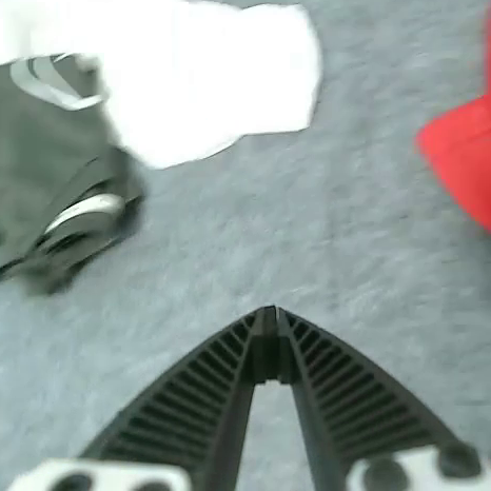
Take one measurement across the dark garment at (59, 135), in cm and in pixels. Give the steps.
Actual size ≈ 18.1 cm
Edges: (58, 54), (62, 286)
Apparent size = √((62 - 58)² + (286 - 54)²) = 232 px
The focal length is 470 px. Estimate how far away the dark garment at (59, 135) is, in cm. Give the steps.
Depth = focal length · actual size / apparent size = 470 · 18.1 / 232 = 36.7 cm
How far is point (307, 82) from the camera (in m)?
0.313
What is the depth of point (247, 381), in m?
0.111
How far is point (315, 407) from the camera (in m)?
0.093
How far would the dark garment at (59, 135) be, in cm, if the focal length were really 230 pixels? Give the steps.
Depth = focal length · actual size / apparent size = 230 · 18.1 / 232 = 17.9 cm
